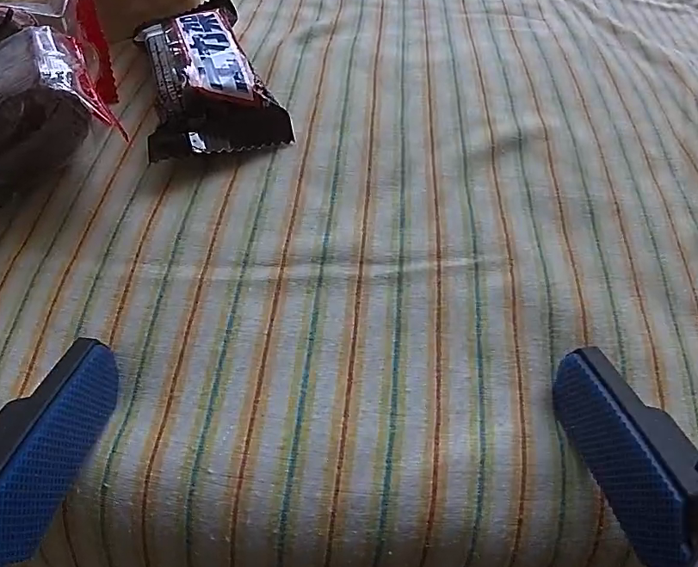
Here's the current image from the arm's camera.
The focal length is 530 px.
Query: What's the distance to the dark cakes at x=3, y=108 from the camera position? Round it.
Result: 5 in
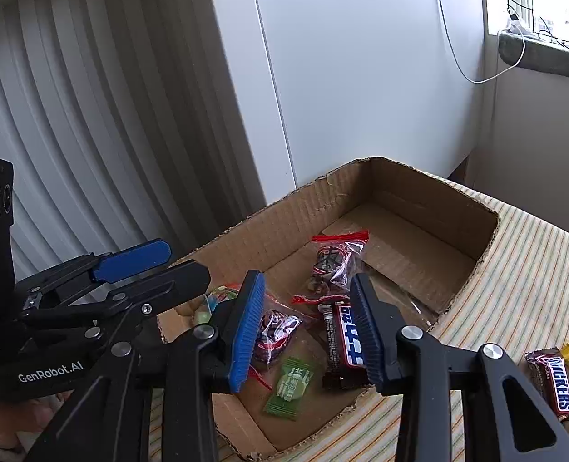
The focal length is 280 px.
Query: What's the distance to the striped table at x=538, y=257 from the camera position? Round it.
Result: 8 in
